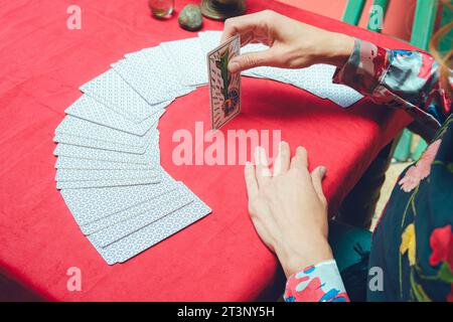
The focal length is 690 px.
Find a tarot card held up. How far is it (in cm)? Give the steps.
Position in the image: (223, 83)
Opposite edges: (220, 127), (227, 40)
Span in the image = sqrt((227 - 220)**2 + (127 - 40)**2) = 87 px
Actual span ~ 11.2 cm
Depth = focal length * actual span / span in the image = 690 * 11.2 / 87 = 88.8 cm
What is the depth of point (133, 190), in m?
0.824
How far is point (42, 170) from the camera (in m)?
0.841
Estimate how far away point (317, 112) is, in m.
0.953
